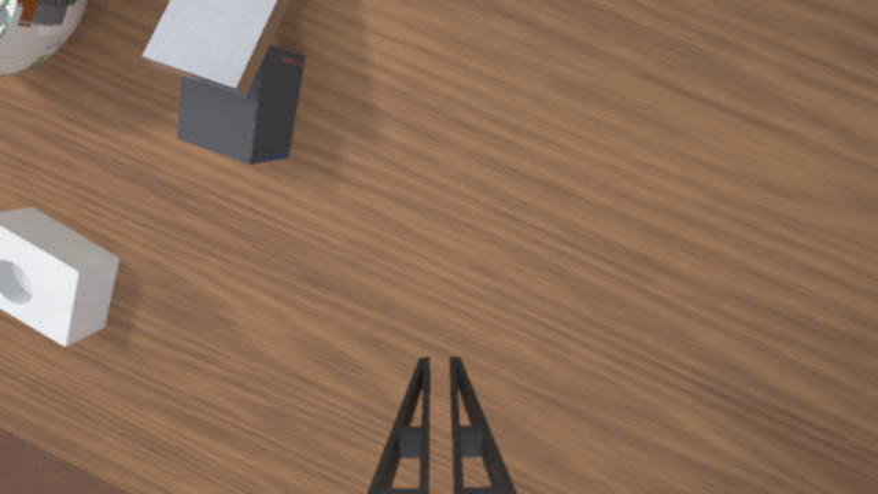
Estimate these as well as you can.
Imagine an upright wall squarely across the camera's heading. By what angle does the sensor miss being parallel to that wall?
69 degrees
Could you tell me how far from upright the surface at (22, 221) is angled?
0 degrees
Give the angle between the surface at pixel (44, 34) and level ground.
78 degrees
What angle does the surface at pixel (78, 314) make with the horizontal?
89 degrees
